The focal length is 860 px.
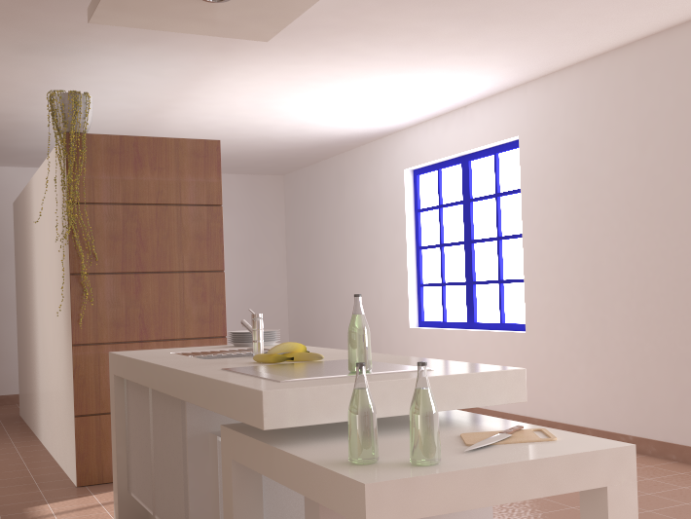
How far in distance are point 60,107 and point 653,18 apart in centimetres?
333

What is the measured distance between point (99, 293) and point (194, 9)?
179 centimetres

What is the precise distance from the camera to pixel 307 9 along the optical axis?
13.3 feet

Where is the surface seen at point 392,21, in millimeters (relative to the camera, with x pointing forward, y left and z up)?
(4712, -257, 1284)

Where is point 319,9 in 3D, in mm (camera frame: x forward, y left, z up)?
(4475, 131, 1281)

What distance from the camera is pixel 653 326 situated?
509 centimetres

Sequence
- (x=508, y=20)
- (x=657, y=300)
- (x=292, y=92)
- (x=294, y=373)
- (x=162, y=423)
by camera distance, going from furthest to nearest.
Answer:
(x=292, y=92), (x=657, y=300), (x=508, y=20), (x=162, y=423), (x=294, y=373)

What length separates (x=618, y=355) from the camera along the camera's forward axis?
17.6 feet

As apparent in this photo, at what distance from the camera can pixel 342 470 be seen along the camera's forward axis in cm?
190

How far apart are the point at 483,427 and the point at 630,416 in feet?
10.6

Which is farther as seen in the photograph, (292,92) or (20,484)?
(292,92)

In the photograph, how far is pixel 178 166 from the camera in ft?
17.0

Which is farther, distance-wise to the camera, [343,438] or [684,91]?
[684,91]

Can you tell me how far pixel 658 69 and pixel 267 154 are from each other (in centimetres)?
470

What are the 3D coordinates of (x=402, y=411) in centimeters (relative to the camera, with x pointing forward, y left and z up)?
(234, -16, -41)

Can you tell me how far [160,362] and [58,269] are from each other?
7.61 ft

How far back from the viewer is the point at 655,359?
16.7 feet

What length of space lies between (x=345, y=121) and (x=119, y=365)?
3.98 m

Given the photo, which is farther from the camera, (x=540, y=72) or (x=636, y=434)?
(x=540, y=72)

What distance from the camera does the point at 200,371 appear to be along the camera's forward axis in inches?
111

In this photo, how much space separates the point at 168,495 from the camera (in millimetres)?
3288

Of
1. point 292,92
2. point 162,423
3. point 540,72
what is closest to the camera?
point 162,423

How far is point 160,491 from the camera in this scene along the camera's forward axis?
3418 mm
